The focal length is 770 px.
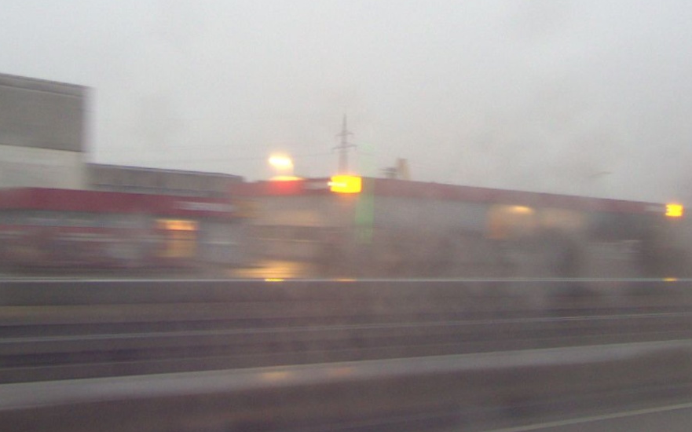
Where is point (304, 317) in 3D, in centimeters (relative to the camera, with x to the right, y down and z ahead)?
(-43, 100, 783)

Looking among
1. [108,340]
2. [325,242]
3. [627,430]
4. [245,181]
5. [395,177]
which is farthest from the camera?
[245,181]

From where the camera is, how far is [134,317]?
264 inches

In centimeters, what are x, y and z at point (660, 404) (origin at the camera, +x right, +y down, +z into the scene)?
(307, 178, 780)

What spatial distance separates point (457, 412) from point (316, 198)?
4285cm

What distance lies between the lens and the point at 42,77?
53293 mm

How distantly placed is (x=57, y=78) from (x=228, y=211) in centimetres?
2077

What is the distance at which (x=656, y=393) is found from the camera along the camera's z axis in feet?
27.2

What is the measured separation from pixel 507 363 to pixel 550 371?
845 mm

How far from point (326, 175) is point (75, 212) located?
56.4ft

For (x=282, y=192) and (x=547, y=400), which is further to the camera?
(x=282, y=192)

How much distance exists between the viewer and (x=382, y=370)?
332 inches

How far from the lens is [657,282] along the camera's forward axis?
10.2 metres

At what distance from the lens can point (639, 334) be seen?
9.81 m

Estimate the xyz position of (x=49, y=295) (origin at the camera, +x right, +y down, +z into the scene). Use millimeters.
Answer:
(-2301, 593, 5803)

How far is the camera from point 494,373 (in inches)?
358

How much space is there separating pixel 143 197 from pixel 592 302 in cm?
3126

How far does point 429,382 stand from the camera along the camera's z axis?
8398 mm

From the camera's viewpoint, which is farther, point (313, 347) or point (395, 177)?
point (395, 177)

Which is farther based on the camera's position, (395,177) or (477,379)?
(395,177)

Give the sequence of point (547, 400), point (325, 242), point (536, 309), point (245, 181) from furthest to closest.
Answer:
point (245, 181) > point (325, 242) > point (536, 309) > point (547, 400)

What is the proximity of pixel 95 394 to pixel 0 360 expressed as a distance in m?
1.81

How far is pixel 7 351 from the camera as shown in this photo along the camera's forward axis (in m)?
5.44
